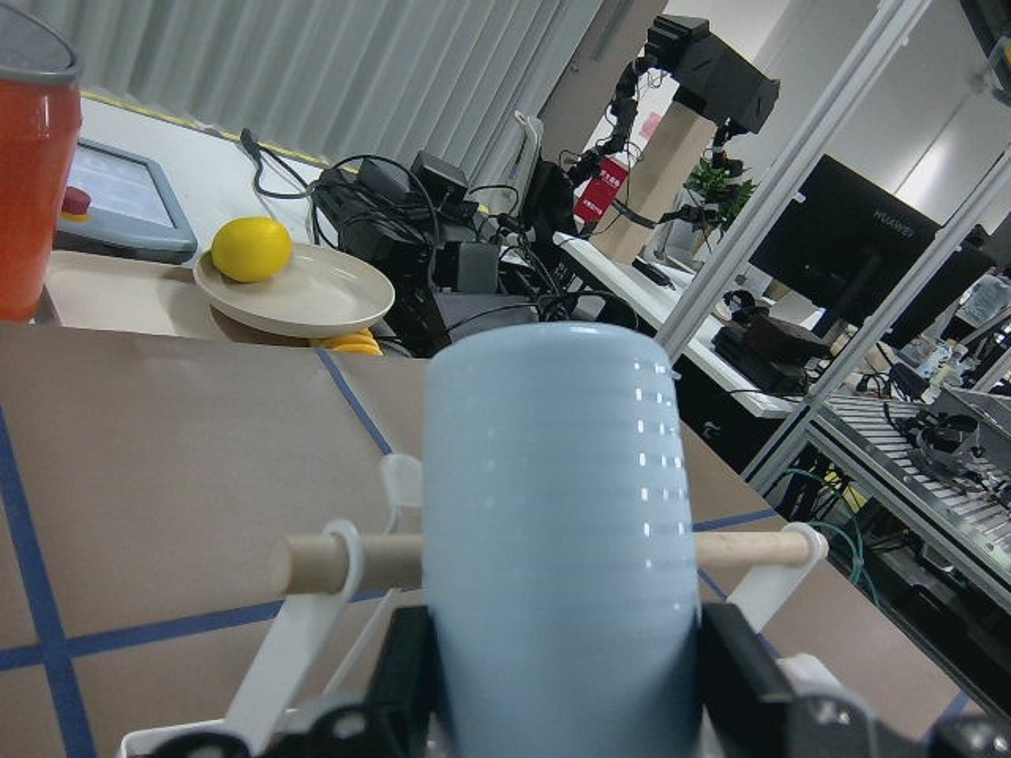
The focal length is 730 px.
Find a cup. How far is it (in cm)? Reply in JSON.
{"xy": [563, 583], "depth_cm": 12.8}
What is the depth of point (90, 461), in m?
0.393
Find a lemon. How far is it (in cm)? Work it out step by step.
Position in the image: (250, 248)
Opposite edges: (210, 249), (289, 249)
Size in the image = 289 - 210 = 79 px
Real size ≈ 7.6 cm
Distance = focal length * real size / size in the image = 730 * 7.6 / 79 = 70.2 cm
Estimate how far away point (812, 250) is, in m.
1.855
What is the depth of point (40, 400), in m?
0.410
